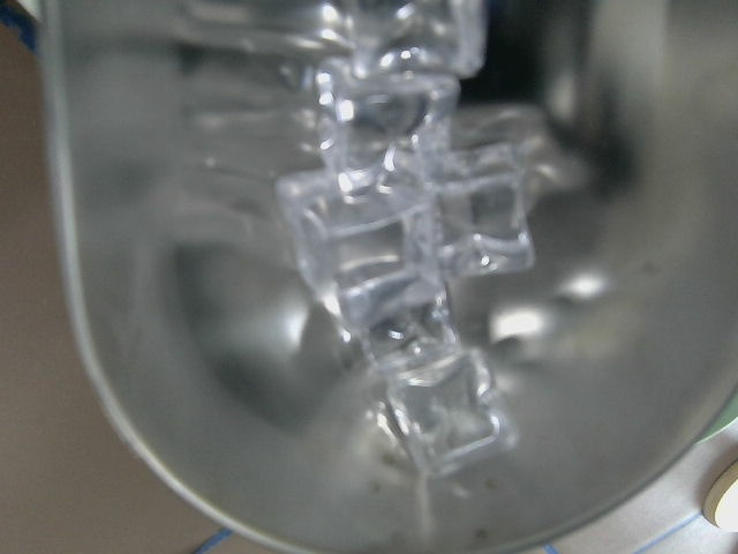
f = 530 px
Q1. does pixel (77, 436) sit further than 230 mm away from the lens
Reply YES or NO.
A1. YES

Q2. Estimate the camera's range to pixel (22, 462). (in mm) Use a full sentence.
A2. Pixel (22, 462) lies at roughly 351 mm from the camera.

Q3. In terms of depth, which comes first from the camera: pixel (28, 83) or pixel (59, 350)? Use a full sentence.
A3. Out of pixel (28, 83) and pixel (59, 350), closest to the camera is pixel (28, 83).

